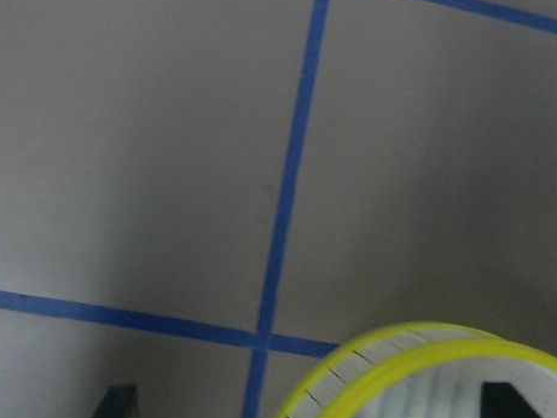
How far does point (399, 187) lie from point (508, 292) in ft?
0.327

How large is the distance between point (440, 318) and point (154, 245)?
0.187m

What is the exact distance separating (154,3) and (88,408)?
0.811ft

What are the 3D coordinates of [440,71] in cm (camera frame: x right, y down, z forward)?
(10.7, -9.1, 36.9)

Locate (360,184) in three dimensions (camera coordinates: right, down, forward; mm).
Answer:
(52, -16, 358)

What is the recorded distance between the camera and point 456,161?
368 millimetres

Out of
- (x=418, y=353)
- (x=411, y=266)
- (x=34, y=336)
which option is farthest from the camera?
(x=411, y=266)

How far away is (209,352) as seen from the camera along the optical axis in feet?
1.109

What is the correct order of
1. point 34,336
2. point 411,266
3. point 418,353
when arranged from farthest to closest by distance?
point 411,266
point 34,336
point 418,353

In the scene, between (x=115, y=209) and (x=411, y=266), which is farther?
(x=411, y=266)

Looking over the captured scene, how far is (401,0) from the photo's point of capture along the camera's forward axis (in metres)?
0.367

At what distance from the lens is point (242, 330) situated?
0.342 meters

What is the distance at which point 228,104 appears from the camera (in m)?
0.346

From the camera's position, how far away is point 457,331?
342 mm

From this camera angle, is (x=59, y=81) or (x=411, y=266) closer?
(x=59, y=81)

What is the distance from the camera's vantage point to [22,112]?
0.326m

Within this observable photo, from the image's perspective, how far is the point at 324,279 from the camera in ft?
1.152

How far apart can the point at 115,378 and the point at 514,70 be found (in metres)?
0.323

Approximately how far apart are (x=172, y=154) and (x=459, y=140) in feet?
0.613

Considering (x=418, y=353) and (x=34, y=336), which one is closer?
(x=418, y=353)

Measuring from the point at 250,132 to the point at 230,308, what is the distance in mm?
109

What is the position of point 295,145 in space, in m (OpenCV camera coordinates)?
(0.011, -0.040, 0.352)

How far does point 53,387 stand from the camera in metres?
0.323
